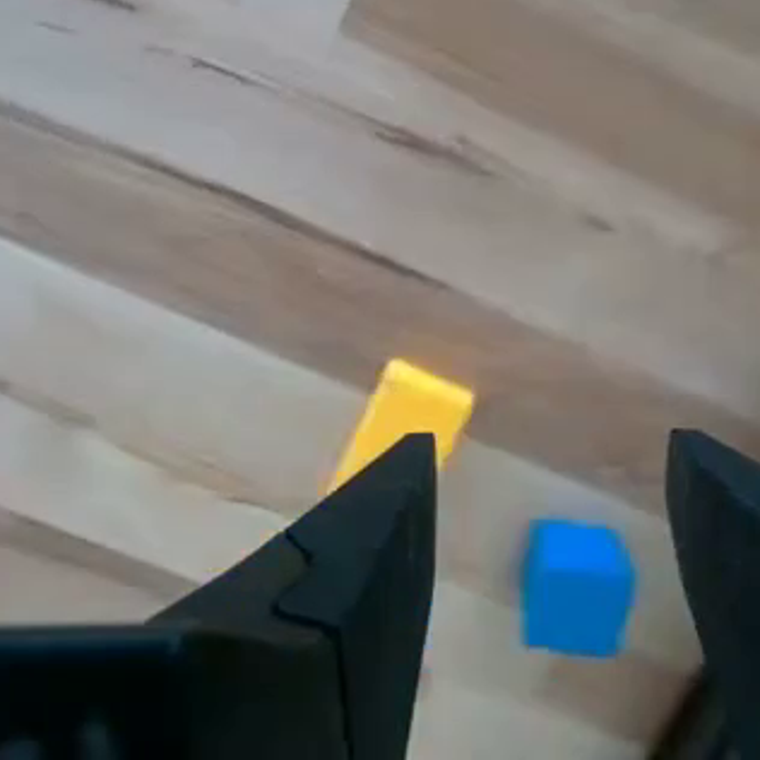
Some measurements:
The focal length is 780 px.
If the fingers spread to 0.07 metres, is the blue block at (580, 576) too wide for them? Reply YES or NO.
NO
To get to the blue block at (580, 576) in this view, which way must the yellow block at (419, 402) slide, left or right?
right
To head to the blue block at (580, 576), should the yellow block at (419, 402) move down or up in the image?
down
